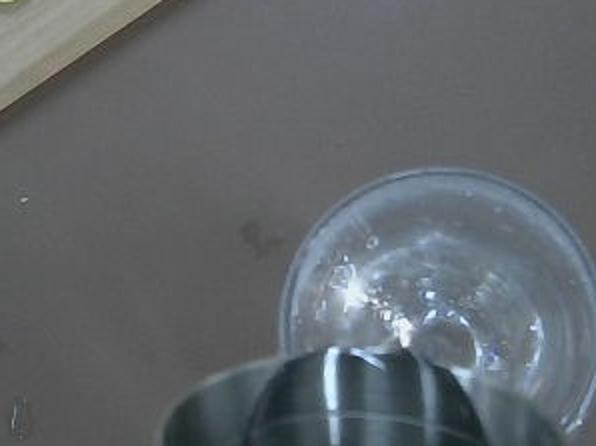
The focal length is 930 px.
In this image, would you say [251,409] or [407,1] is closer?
[251,409]

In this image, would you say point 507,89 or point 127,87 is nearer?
point 507,89

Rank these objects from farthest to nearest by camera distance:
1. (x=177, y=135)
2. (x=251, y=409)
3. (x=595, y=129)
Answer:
(x=177, y=135), (x=595, y=129), (x=251, y=409)

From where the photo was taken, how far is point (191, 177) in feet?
1.31

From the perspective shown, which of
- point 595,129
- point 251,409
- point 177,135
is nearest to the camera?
point 251,409

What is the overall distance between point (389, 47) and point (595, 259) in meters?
0.12

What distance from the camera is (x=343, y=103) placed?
0.40m

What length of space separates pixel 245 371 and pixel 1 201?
0.733 feet

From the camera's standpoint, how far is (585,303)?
0.638 ft

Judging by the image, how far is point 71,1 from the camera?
40.5 centimetres

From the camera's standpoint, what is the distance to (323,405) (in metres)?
0.22

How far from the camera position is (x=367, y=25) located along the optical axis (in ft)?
1.31

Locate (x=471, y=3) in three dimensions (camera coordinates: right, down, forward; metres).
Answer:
(0.072, -0.092, 0.394)

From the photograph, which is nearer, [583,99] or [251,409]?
[251,409]

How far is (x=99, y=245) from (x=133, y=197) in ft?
0.08

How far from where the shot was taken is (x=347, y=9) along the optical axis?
402 millimetres

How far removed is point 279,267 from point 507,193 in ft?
0.66

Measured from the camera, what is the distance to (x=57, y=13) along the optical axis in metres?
0.41

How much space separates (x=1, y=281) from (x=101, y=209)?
0.179 feet

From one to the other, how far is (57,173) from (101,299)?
60 mm

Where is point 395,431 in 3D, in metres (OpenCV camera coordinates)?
(0.023, 0.050, 0.222)

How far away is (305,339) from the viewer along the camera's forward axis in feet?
0.66

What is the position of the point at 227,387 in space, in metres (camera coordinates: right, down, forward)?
(-0.017, 0.040, 0.226)
